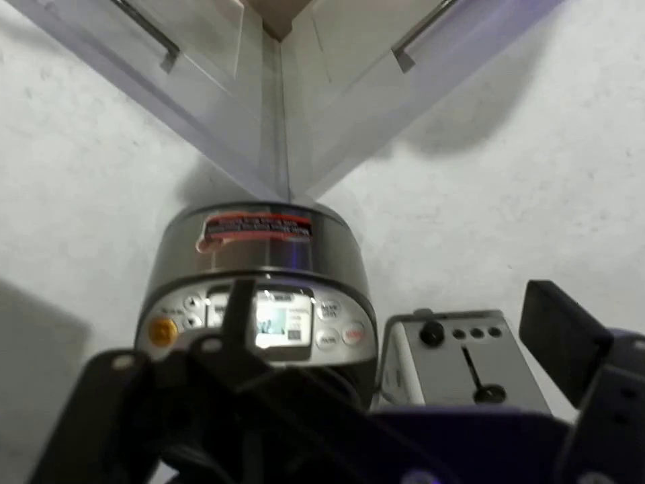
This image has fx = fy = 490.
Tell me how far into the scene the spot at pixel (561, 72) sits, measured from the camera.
~45.5 centimeters.
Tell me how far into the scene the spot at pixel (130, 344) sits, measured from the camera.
~63.6 centimeters.
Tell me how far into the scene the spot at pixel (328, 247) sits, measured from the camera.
~43.2 centimeters.
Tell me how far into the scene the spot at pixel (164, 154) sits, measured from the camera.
~47.1 centimeters.
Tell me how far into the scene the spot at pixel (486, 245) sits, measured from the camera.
~57.8 centimeters.
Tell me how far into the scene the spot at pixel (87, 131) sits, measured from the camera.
~44.7 centimeters.
